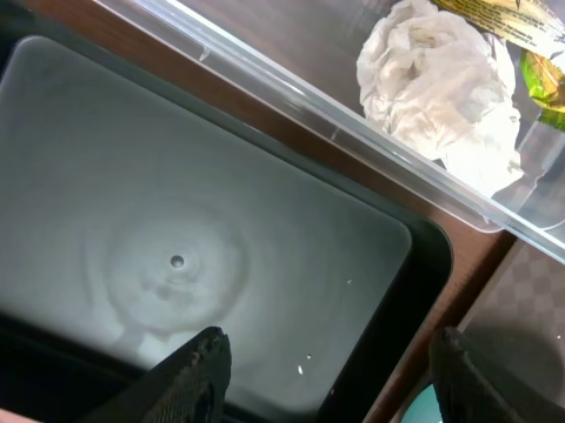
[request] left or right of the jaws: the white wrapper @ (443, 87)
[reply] Right, that's it.
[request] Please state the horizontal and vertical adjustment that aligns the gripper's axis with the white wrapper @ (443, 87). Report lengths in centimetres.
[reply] In gripper coordinates, pointing the fingers straight at the white wrapper @ (443, 87) calls for a shift of 5.2 centimetres right and 4.7 centimetres up.
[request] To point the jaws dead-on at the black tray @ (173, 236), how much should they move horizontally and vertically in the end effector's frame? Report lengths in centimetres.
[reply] To line the gripper up with the black tray @ (173, 236) in its own frame, it should move 9.1 centimetres left and 4.1 centimetres down.
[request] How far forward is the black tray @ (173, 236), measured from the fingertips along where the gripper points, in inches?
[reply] 5.0 inches.
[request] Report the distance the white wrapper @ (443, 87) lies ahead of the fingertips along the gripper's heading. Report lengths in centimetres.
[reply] Approximately 10.6 centimetres.
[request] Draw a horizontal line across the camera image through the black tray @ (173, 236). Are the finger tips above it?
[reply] No.
